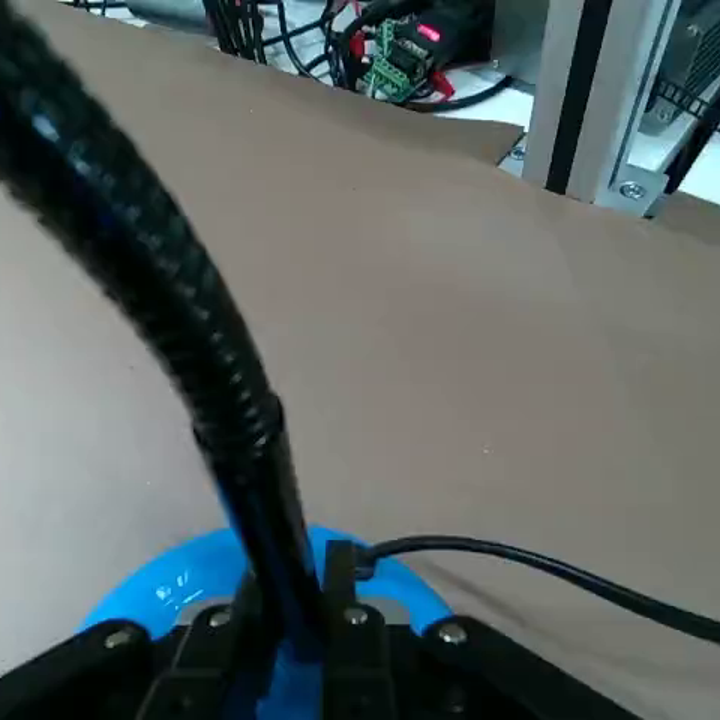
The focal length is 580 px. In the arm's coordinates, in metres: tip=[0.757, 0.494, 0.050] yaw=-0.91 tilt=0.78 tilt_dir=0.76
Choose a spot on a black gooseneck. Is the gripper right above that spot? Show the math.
Black gooseneck: at (158, 300)
Where the gripper would land: (325, 607)
Gap right in the picture ≈ 0.004 m
Gap up in the picture ≈ -0.016 m, after correcting for the viewing angle (in raw pixels, the point is above the landing spot)
Picture right, in the arm's axes = (cos(yaw), sin(yaw)) = (cos(-0.91), sin(-0.91)) = (0.614, -0.790)
Picture up, in the arm's axes = (-sin(yaw), cos(yaw)) = (0.790, 0.614)
Move = gap right × picture right + gap up × picture up = 0.004 × (0.614, -0.790) + (-0.016) × (0.790, 0.614) = (-0.010, -0.013) m
New position = tip + move = (0.757, 0.494) + (-0.010, -0.013) = (0.747, 0.481) m
Distance to move = √((-0.010)² + (-0.013)²) = 0.016 m
Lined up (within 0.02 m)? 0.016 < 0.02, so yes
